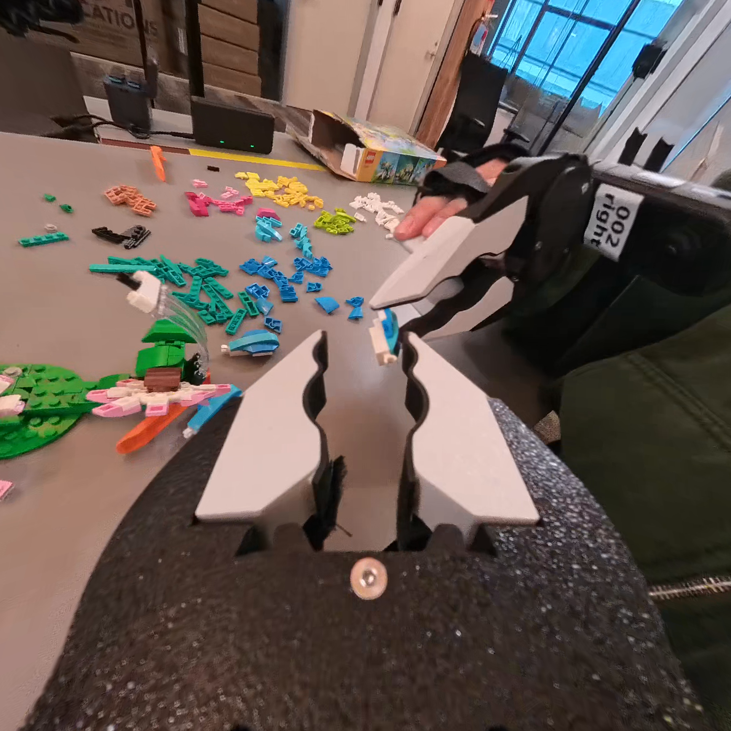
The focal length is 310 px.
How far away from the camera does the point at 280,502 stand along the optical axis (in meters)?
0.065

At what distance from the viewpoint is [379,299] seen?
155 millimetres

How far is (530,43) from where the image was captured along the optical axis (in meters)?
4.575

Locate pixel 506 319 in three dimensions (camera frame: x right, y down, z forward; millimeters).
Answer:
(181, -59, 395)

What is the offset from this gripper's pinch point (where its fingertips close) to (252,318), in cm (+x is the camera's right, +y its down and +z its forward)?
(-10.6, -2.8, 13.4)

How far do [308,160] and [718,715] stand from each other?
773mm

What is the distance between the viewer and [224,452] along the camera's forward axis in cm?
7.6

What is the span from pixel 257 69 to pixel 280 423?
14.863 feet

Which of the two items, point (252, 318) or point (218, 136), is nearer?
point (252, 318)

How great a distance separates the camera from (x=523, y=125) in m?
4.894

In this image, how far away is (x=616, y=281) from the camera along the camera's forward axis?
0.273 metres

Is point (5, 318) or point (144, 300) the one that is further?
point (5, 318)

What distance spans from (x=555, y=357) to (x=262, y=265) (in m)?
0.360

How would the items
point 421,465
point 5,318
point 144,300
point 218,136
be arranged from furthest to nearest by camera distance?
point 218,136 > point 5,318 > point 144,300 > point 421,465

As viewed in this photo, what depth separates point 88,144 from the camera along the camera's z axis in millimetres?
390

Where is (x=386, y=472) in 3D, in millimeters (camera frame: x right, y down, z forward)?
(16, 80, 229)

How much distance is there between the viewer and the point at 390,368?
30.1 centimetres

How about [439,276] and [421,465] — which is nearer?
[421,465]

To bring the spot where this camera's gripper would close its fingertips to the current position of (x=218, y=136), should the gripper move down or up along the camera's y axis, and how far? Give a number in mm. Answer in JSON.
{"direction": "up", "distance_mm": 358}

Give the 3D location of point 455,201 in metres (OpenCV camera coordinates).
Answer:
(0.052, -0.095, 0.178)

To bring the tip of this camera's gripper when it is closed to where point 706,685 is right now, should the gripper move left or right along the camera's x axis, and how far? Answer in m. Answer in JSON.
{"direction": "right", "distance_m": 0.132}

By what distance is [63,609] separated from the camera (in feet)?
0.447

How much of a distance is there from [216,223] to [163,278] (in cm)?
12.7

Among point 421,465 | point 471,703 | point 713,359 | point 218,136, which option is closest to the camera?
point 471,703

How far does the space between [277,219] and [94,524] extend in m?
0.381

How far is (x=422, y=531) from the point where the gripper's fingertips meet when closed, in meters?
0.132

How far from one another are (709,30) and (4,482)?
7.862 m
